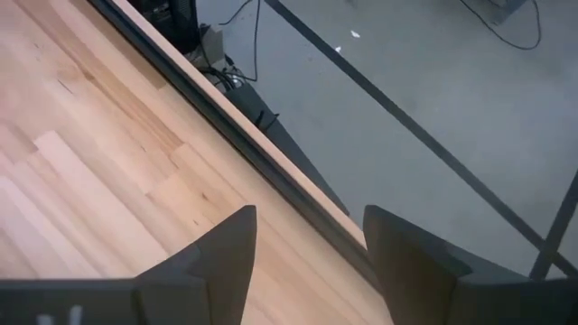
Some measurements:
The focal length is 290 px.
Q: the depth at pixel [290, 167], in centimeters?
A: 35.6 cm
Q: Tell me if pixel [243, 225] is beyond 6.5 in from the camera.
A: Nope
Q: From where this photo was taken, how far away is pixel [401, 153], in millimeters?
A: 1461 mm
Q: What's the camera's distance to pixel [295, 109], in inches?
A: 55.6 in
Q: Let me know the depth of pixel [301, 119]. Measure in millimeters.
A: 1400 mm
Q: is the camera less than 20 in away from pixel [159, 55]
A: Yep
